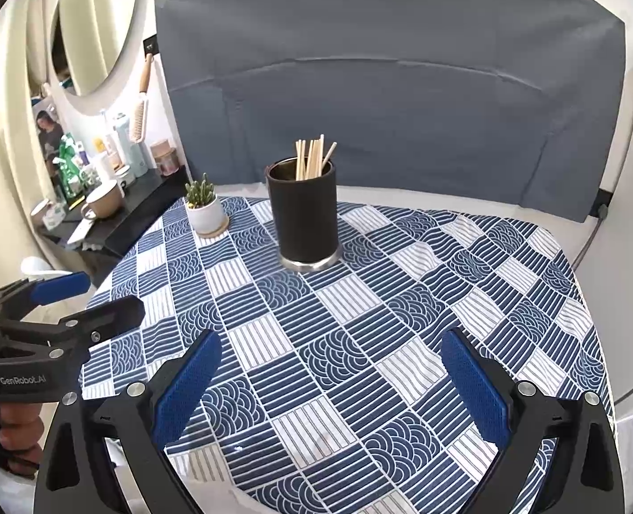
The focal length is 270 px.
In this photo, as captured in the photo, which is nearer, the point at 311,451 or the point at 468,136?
the point at 311,451

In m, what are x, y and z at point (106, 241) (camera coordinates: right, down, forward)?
(-0.481, -0.034, 0.490)

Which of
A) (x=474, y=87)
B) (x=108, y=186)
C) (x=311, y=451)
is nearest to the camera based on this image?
(x=311, y=451)

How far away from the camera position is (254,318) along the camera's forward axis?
1.298 ft

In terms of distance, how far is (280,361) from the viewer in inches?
13.41

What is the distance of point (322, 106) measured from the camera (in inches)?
20.59

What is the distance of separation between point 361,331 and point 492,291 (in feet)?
0.773

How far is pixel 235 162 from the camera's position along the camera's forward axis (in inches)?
26.52

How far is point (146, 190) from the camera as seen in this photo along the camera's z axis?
633mm

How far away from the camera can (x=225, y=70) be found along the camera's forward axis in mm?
501

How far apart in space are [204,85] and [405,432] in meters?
0.777

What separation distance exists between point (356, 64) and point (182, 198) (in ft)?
1.869

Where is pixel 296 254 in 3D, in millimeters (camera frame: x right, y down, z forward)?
(-33, -5, 447)

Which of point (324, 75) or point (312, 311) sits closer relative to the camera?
point (312, 311)

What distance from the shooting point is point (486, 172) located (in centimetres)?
51.9

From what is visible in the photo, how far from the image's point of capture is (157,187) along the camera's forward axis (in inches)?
25.02

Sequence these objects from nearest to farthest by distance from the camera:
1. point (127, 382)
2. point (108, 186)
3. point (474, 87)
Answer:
point (127, 382) < point (474, 87) < point (108, 186)

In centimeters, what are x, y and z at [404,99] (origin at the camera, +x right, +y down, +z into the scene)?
(17.6, -31.9, 46.9)

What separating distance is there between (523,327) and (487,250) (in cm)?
17.8

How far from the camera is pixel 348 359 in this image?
1.099ft

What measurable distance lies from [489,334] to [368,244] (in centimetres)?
26.6

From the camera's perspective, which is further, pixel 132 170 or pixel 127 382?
pixel 132 170

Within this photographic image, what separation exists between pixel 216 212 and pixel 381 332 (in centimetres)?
39.2
